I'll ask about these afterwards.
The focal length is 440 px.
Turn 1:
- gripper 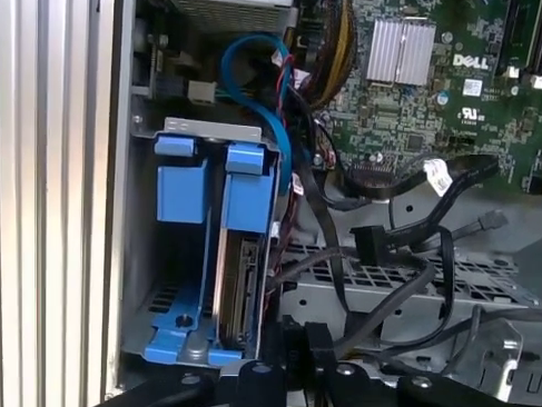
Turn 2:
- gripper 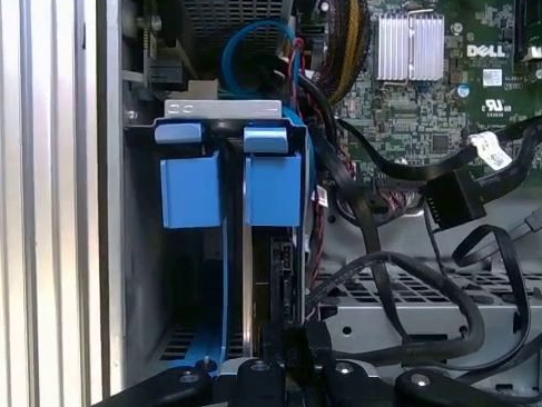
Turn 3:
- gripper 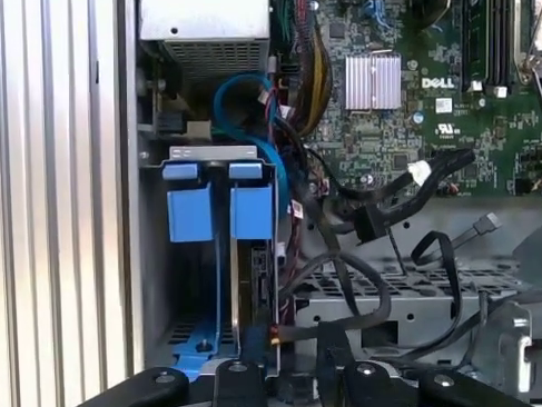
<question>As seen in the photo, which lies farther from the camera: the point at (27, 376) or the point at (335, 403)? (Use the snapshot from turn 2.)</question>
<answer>the point at (27, 376)</answer>
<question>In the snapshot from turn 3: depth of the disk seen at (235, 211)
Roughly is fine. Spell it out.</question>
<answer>two hundred twenty-two millimetres</answer>
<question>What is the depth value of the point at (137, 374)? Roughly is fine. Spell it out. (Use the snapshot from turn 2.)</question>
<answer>one hundred eighty-four millimetres</answer>
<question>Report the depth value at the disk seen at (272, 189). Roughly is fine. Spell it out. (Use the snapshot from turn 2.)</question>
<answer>one hundred sixty-six millimetres</answer>
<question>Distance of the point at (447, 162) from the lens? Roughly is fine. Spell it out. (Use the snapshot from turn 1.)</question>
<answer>three hundred thirty-nine millimetres</answer>
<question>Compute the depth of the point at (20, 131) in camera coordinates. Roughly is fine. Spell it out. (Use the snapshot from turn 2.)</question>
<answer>three hundred nineteen millimetres</answer>
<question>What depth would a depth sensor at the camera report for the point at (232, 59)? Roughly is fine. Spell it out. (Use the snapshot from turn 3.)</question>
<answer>two hundred forty-three millimetres</answer>
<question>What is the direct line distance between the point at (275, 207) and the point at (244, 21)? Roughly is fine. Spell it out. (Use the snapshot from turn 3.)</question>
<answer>ninety-two millimetres</answer>
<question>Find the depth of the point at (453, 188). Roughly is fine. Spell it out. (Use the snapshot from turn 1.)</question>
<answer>one hundred eighty-nine millimetres</answer>
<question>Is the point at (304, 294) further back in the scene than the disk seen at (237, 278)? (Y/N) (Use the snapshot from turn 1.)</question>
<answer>Y</answer>
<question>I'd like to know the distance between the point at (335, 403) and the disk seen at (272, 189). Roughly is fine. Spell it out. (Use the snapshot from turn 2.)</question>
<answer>eighty-five millimetres</answer>
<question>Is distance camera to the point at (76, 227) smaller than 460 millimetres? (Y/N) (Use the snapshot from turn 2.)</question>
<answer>Y</answer>
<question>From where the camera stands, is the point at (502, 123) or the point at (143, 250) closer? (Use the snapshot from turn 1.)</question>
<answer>the point at (143, 250)</answer>
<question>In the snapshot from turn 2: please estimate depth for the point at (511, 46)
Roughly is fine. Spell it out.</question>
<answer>three hundred four millimetres</answer>
